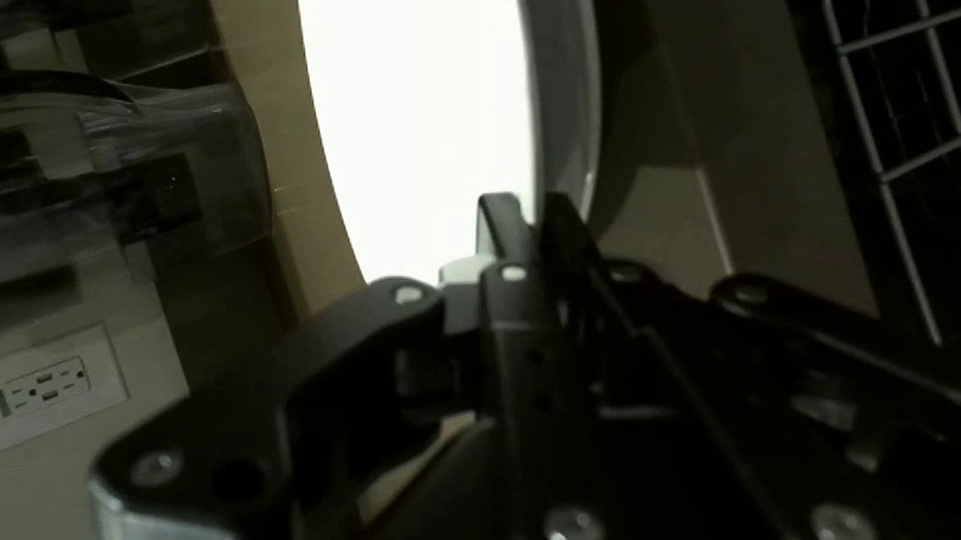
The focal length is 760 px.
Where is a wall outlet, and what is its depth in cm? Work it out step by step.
Location: (50, 384)
Opposite edges: (31, 348), (60, 425)
Apparent span = √((60 − 31)² + (425 − 348)²) = 82 px
True span ≈ 7.7 cm
Depth = focal length × true span / apparent span = 760 × 7.7 / 82 = 71.4 cm
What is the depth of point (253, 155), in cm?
60.8
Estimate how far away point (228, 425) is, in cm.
9.2
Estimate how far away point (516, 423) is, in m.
0.09
